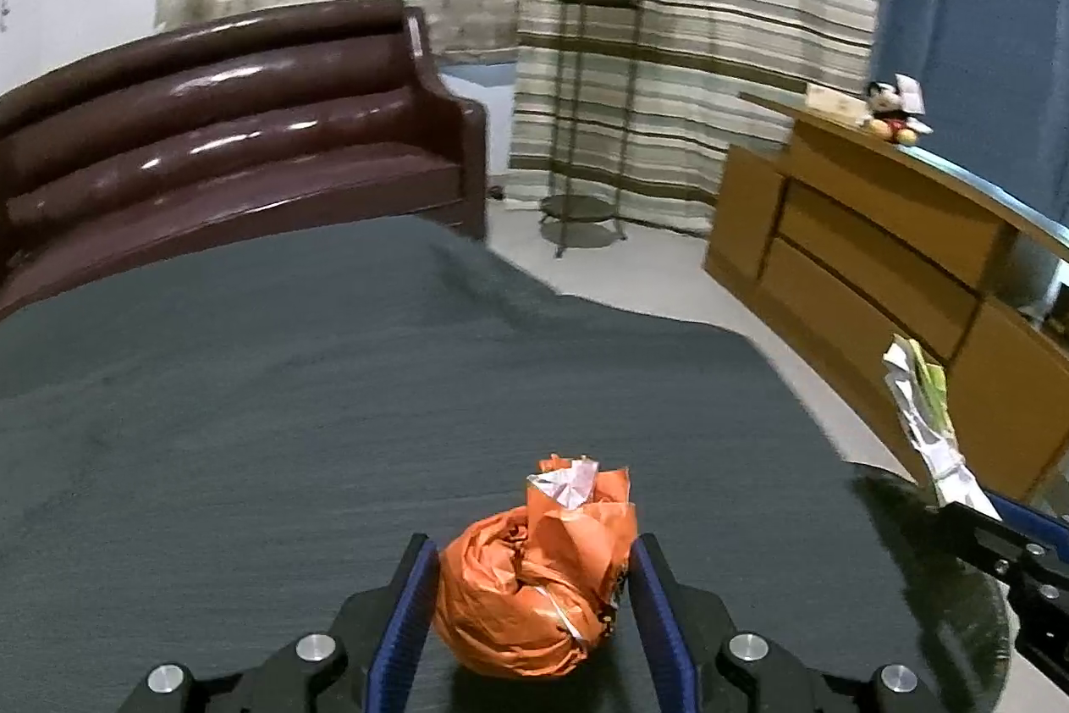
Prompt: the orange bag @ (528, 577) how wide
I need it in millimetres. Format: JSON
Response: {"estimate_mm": 38}

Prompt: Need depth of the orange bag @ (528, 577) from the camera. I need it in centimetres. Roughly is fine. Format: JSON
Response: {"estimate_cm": 11}

